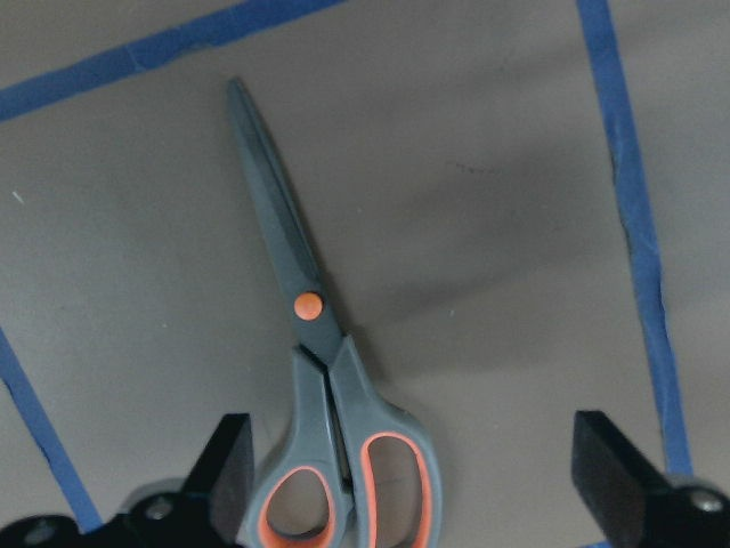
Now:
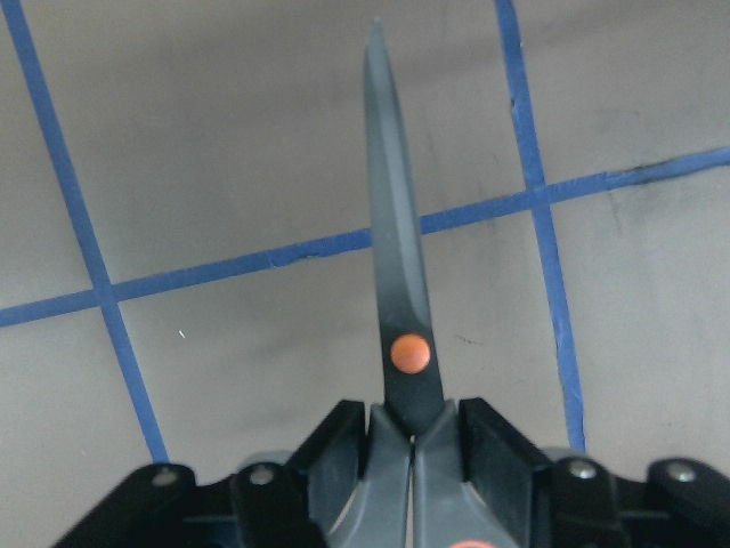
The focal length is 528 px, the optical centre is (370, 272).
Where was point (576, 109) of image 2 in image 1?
out of view
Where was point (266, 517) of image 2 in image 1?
on the gripper
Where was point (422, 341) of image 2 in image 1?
moved
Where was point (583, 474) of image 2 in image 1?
on the gripper
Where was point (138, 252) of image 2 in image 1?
out of view
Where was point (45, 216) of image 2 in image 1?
out of view
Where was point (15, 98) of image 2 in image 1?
out of view
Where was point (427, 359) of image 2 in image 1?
moved
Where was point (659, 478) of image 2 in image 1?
on the gripper
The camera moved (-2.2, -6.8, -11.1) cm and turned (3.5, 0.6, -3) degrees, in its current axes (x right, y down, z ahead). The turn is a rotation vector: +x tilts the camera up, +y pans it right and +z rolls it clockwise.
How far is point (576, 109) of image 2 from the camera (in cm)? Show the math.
Same point in image 1: out of view, so can't triangulate
Depth ≈ 27.2 cm
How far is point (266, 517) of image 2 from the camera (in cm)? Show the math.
Same point in image 1: it moves with the camera, so can't triangulate
Depth ≈ 8.6 cm
